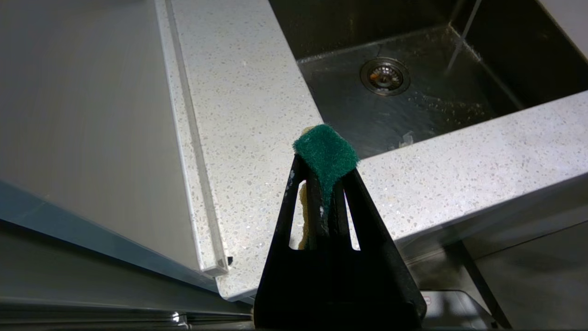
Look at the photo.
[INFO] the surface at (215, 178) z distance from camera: 0.33 metres
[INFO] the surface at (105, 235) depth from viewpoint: 0.14 metres
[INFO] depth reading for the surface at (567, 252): 0.70 metres
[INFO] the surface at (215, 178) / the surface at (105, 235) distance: 0.20 metres
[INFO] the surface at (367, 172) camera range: 0.35 metres
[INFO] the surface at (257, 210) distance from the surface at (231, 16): 0.31 metres
